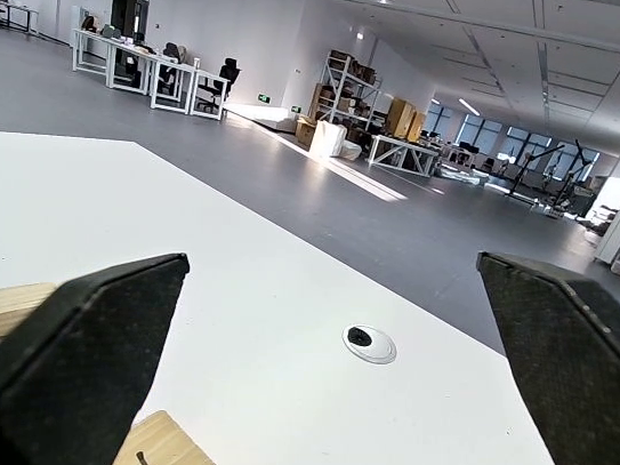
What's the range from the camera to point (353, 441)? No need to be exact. It's 243 mm away.
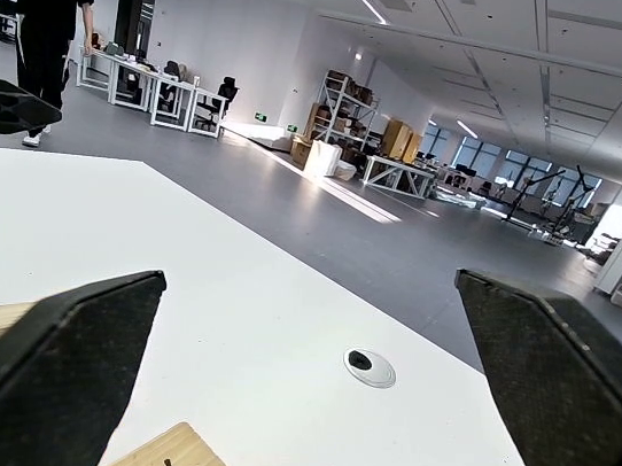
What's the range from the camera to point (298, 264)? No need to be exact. It's 547 mm away.
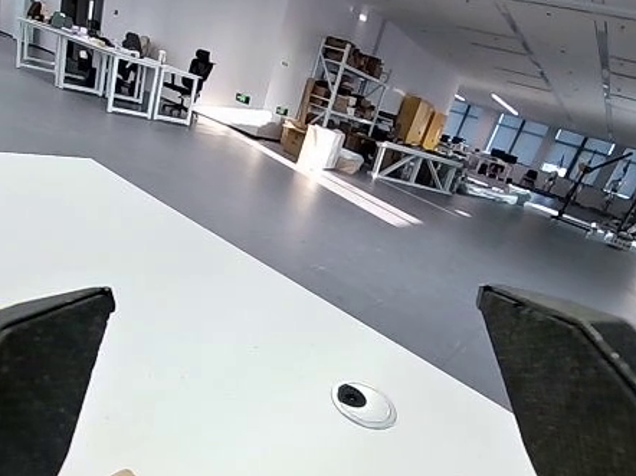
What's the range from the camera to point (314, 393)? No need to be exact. It's 361 mm away.
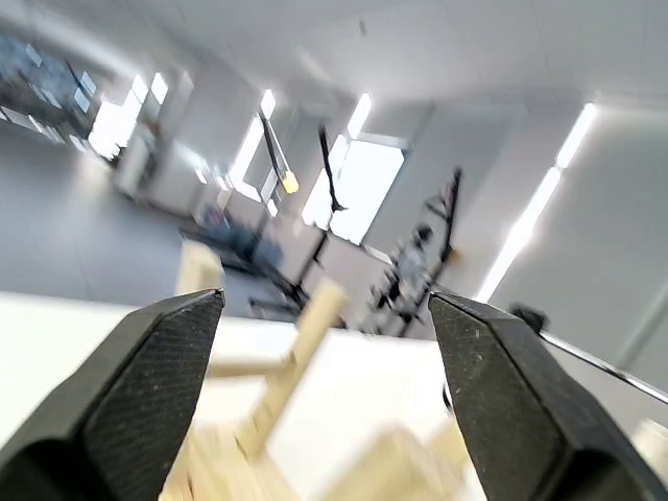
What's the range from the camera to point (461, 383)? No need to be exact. It's 82 mm away.
